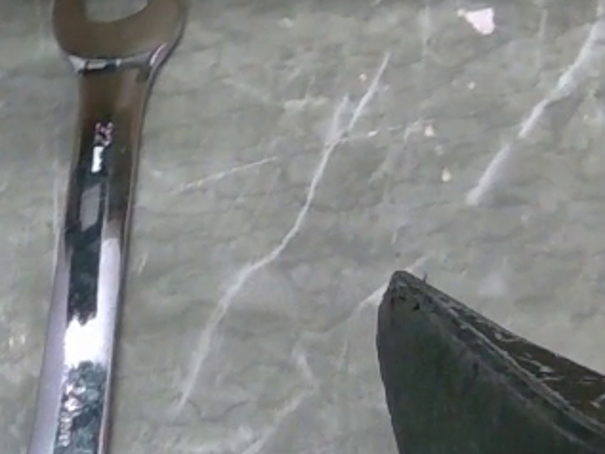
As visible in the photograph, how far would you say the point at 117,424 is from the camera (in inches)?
8.41

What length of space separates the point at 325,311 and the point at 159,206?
5.7 centimetres

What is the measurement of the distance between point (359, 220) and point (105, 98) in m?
0.09

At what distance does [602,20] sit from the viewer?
0.930ft

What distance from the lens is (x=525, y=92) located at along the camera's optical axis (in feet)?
0.88

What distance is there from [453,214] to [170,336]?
0.291 ft

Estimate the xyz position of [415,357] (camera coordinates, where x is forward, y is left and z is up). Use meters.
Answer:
(0.131, -0.016, -0.020)

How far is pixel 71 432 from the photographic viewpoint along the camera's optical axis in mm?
207

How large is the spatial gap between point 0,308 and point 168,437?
0.198 ft

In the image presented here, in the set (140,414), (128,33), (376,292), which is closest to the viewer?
(140,414)

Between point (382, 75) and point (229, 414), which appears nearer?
point (229, 414)

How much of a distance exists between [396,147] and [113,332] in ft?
0.33

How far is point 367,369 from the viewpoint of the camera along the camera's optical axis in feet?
0.74

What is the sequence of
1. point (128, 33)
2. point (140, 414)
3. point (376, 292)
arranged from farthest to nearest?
point (128, 33) > point (376, 292) > point (140, 414)

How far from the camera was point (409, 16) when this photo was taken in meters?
0.28

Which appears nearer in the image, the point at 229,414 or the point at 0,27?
the point at 229,414

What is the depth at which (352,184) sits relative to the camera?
250 mm

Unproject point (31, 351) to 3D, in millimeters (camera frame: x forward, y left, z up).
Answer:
(219, 74, -35)

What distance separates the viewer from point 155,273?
0.23 metres

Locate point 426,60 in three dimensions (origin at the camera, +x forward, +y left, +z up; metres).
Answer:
(0.272, -0.039, 0.054)

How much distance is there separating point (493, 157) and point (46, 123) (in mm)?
137

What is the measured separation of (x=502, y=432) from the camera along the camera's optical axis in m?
0.10

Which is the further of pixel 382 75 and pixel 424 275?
pixel 382 75
